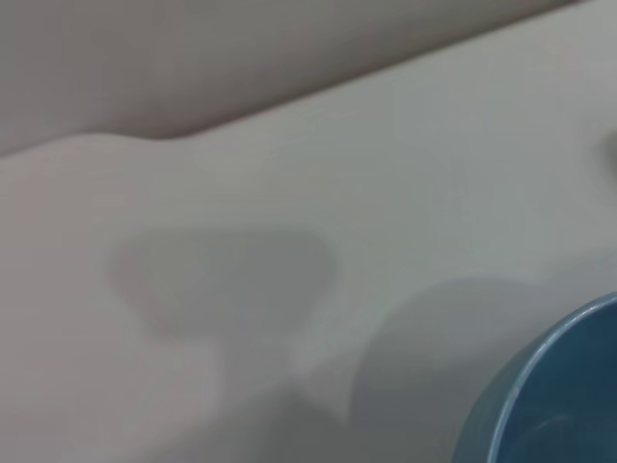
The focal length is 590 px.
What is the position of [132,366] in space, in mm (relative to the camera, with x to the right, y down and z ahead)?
(-73, 57, 256)

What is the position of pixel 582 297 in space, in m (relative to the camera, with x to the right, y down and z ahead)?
(0.137, 0.031, 0.291)

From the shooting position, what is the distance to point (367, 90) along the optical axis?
33.9 cm

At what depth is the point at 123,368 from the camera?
0.255 metres

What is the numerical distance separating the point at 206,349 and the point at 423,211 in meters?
0.130

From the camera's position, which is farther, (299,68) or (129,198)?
(299,68)

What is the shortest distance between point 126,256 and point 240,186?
0.217 feet

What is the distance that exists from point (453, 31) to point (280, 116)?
14.8 cm

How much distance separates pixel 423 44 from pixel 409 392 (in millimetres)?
236

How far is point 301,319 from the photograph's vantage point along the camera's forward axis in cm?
27.2

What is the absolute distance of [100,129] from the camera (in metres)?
0.318

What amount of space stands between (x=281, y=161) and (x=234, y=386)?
0.394 ft

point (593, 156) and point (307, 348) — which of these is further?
point (593, 156)

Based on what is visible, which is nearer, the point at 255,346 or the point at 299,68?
the point at 255,346

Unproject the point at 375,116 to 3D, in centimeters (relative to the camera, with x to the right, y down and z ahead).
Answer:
(4.1, -6.6, 33.1)

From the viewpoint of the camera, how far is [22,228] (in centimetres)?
28.1

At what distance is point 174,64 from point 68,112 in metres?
0.058

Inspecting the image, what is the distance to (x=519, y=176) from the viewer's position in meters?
0.320

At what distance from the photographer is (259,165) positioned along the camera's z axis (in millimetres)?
309

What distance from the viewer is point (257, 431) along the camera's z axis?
24.8 cm

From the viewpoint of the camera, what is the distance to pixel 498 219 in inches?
12.07
